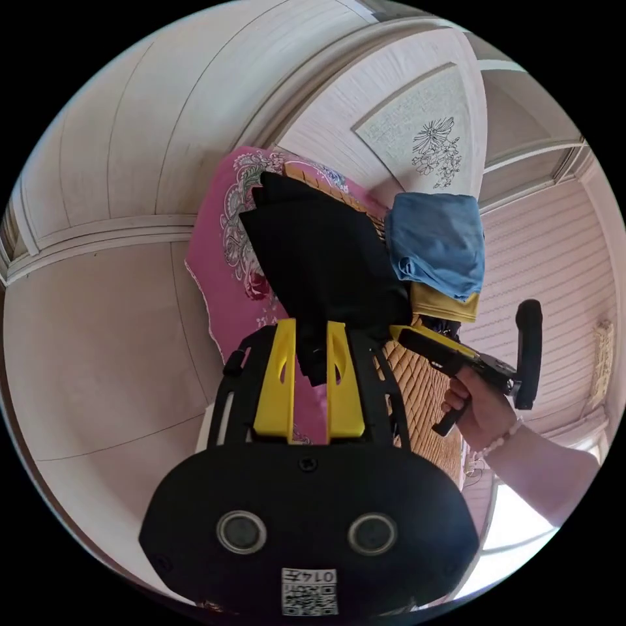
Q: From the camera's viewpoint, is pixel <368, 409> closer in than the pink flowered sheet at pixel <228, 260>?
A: Yes.
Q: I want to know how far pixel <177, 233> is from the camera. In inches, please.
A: 24.6 in.
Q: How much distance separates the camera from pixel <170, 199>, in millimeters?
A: 483 mm.
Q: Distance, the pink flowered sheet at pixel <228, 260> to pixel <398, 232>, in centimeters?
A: 44.8 cm.
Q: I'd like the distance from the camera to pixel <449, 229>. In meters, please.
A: 0.411 m.
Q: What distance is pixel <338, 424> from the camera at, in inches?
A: 2.5 in.
